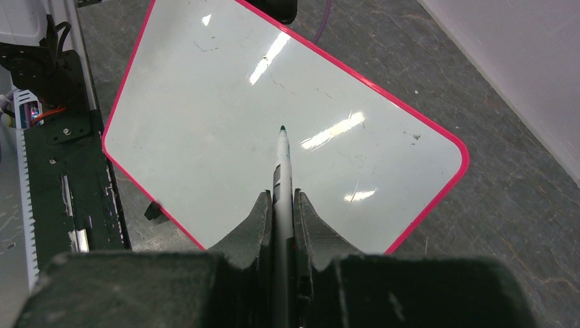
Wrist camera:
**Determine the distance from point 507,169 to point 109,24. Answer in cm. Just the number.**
80.7

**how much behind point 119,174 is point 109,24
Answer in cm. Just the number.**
13.0

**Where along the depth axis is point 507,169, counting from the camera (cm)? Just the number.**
50.3

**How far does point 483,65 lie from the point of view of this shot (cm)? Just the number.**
59.3

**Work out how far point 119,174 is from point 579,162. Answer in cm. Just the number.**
77.3

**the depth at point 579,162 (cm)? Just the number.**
50.5

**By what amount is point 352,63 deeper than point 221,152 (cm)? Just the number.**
21.2

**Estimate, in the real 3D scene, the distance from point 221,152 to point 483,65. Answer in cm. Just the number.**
55.8

